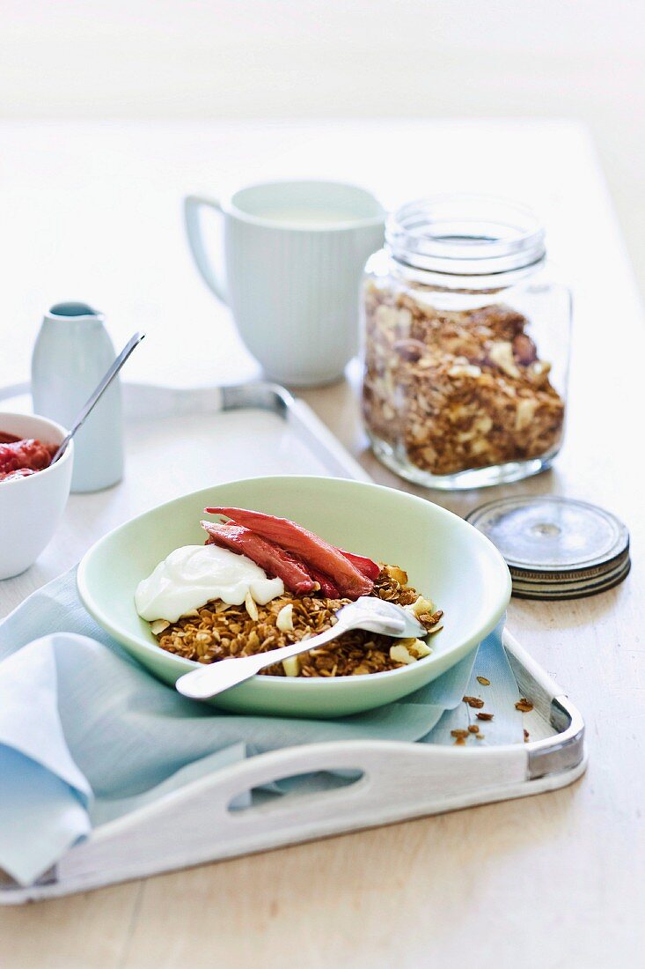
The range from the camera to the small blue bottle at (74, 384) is 35.7 inches.
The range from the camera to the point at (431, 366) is 36.5 inches.
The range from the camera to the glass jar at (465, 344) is 36.7 inches.
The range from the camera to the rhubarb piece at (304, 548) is 30.2 inches.
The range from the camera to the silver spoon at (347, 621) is 28.2 inches.
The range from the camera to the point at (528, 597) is 32.8 inches.
